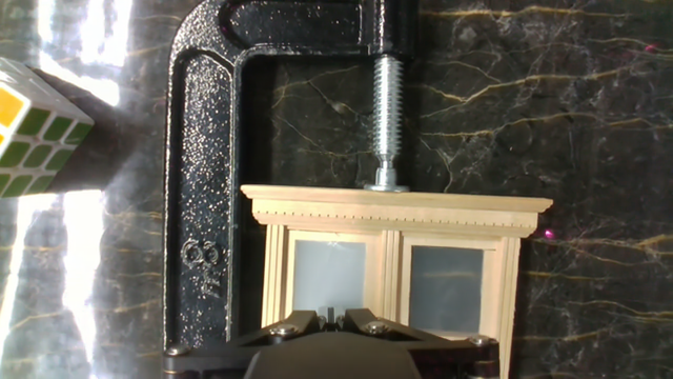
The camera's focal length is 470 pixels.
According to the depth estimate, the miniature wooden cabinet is 26.7 cm from the camera.
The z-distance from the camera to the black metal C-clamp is 25.9 cm.
